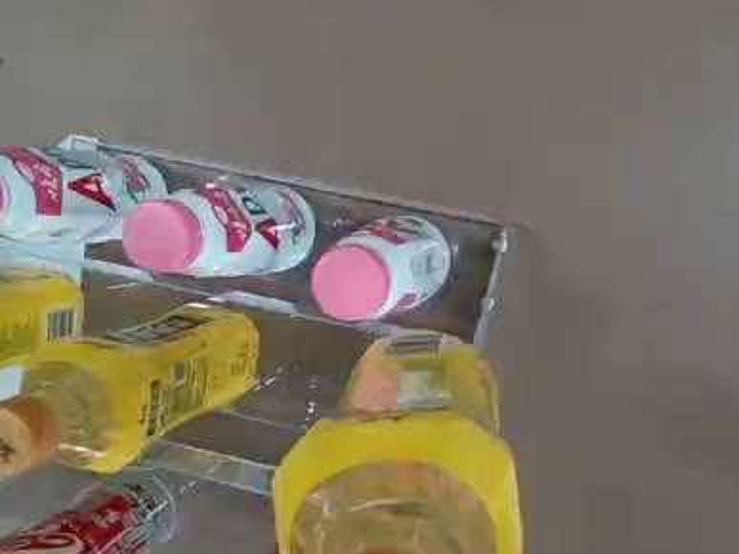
From the viewpoint of this photo, the spot at pixel (424, 216) is 57.6 cm away.
Straight-line distance, the spot at pixel (424, 216) to the yellow bottle at (407, 444): 40.5 cm.
Measured from the camera, the yellow bottle at (407, 444) is 18.1 cm away.
The depth of the spot at pixel (44, 58) is 63.9 cm.
distance from the spot at pixel (331, 144) to the spot at pixel (728, 310) is roughly 32.9 cm
